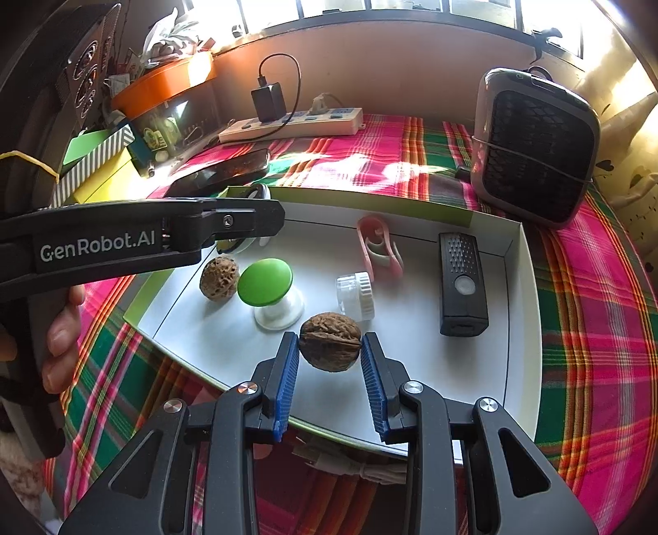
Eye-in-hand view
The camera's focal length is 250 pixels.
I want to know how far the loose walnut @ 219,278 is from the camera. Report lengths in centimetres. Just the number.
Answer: 15.5
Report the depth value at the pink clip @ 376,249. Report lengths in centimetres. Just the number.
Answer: 16.3
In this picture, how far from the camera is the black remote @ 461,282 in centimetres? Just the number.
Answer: 12.8
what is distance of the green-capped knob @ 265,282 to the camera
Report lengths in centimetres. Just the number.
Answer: 13.7
